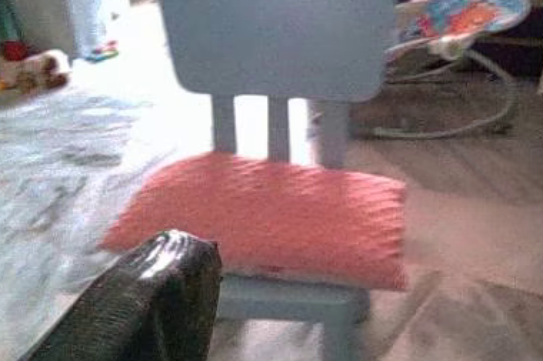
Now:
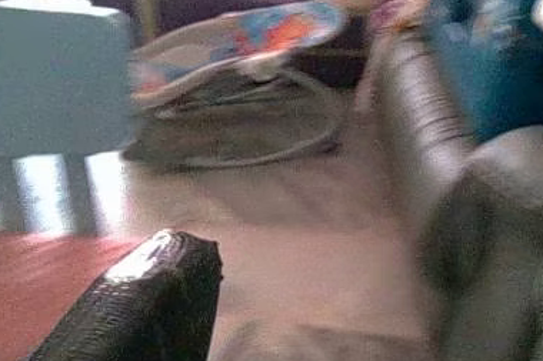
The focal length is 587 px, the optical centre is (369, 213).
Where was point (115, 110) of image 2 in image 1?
[375, 63]
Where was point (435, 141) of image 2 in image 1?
out of view
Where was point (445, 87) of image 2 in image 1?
out of view
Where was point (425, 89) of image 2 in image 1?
out of view
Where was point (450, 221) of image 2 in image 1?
out of view
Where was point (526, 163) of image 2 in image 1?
out of view
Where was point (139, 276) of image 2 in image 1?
on the gripper
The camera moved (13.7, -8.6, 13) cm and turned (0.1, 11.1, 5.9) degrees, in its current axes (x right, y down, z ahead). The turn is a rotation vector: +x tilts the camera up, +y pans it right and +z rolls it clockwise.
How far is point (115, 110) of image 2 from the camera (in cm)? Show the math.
Match in image 1: (375, 63)
Lens distortion: small
With the camera's turn undone = (375, 63) rotated by (-0.1, -11.1, -5.9) degrees = (244, 67)
Shift in x = 244 - 115 = 129 px
Pixels from centre = 244 - 369 = -125 px
Depth = (focal length * move right - pixels from centre * move ahead) / shift = (587 * 13.7 - (-125) * 13) / 129 = (8041.9 - (-1625)) / 129 = 9666.9 / 129 = 74.9 cm
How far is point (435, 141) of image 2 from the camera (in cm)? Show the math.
Match in image 1: out of view, so can't triangulate
Depth by eye: about 92.1 cm
